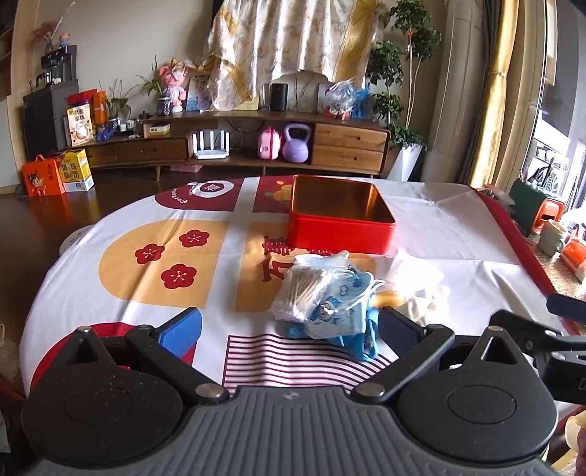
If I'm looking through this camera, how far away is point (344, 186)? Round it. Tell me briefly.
I'd say 0.59 m.
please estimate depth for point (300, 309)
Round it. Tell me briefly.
Depth: 0.30 m.
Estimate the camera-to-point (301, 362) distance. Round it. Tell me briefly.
It's roughly 0.28 m from the lens.
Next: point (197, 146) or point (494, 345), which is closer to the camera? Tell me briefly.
Point (494, 345), it seems.
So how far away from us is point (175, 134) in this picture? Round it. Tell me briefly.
That's 1.66 m.
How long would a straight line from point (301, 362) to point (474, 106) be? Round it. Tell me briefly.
Roughly 2.03 m.
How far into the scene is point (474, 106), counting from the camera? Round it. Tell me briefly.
Approximately 1.41 m.
